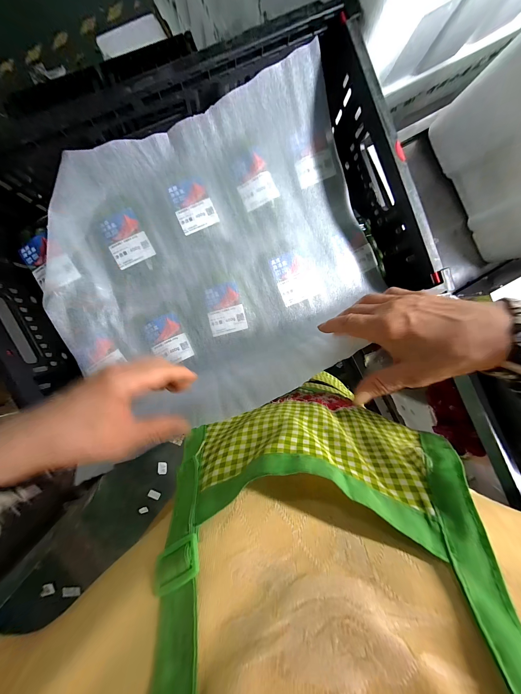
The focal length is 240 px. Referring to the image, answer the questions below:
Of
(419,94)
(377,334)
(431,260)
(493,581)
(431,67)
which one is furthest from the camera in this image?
(419,94)

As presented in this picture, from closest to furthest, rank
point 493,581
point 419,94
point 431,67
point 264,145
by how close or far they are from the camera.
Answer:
point 493,581
point 264,145
point 431,67
point 419,94

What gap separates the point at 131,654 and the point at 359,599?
0.120m

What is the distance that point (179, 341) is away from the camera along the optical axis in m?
0.386

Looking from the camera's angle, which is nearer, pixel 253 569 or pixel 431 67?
pixel 253 569

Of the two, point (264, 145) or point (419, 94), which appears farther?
point (419, 94)

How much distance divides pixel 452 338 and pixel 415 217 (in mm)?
225

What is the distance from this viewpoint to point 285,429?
0.205m

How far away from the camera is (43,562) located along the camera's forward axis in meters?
0.947

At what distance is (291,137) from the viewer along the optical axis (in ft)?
1.224

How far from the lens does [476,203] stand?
0.458 metres

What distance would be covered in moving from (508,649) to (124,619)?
189 mm

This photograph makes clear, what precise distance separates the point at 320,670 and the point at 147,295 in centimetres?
41.5

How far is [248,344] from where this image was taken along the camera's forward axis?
379 mm

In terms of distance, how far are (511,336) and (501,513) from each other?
0.389 feet

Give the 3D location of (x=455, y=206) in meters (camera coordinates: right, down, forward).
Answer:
(0.391, -0.282, 0.484)

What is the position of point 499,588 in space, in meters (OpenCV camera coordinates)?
(0.123, 0.124, 0.124)

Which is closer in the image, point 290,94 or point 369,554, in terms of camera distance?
point 369,554

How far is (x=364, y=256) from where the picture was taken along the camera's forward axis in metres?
0.403

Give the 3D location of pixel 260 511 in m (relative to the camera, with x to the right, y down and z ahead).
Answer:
(0.000, 0.116, 0.170)

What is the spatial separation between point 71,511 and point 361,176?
62.88 inches

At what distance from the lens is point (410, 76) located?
18.25 inches

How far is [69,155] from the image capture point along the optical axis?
1.054 ft
